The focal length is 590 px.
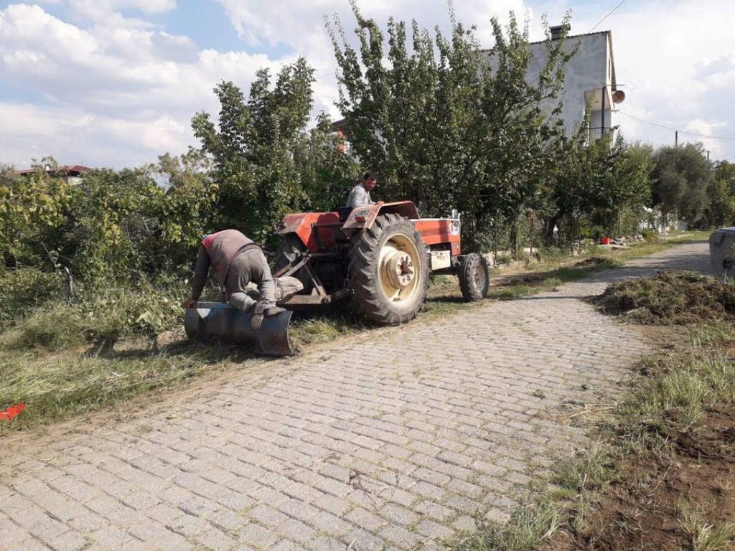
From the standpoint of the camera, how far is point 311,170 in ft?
36.1

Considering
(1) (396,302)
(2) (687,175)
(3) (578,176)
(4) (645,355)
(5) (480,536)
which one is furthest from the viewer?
(2) (687,175)

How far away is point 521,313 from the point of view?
853 cm

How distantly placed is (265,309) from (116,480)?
8.38ft

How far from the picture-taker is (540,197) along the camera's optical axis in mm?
16656

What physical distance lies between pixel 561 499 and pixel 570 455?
1.81 feet

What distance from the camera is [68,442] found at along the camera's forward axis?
13.6 ft

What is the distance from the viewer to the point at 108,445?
4.06 meters

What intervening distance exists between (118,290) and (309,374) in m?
3.58

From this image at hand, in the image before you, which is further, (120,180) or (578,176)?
(578,176)

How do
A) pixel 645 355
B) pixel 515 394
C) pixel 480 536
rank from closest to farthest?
pixel 480 536, pixel 515 394, pixel 645 355

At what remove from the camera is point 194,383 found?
546 cm

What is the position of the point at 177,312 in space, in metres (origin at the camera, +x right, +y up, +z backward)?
(-2.33, -0.45, -7.20)

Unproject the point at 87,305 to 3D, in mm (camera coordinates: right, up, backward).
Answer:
(-3506, -374, -7352)

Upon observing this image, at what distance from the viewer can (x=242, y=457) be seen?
3.79 metres

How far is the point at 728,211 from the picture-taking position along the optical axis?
44.5 metres

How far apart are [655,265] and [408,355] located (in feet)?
38.2

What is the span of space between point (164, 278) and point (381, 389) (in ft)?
15.3

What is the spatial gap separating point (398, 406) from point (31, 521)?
2548 mm

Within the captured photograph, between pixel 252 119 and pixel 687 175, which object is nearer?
pixel 252 119

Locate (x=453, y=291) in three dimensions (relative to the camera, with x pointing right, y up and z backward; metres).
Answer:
(1.61, -0.30, -10.99)

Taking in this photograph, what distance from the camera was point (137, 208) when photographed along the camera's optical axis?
828 cm
